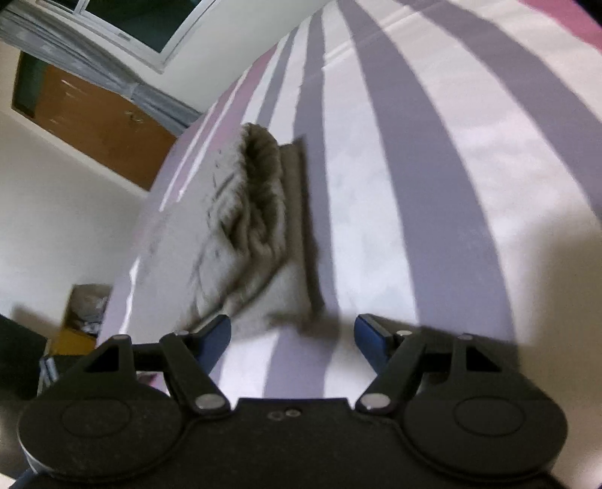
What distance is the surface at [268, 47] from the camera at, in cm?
131.0cm
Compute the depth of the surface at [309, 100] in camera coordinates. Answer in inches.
12.1in
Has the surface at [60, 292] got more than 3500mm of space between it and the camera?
No
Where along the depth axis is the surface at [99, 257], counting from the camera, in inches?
74.1in
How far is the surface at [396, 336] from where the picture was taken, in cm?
9.7cm
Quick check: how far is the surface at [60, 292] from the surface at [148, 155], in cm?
131.2cm
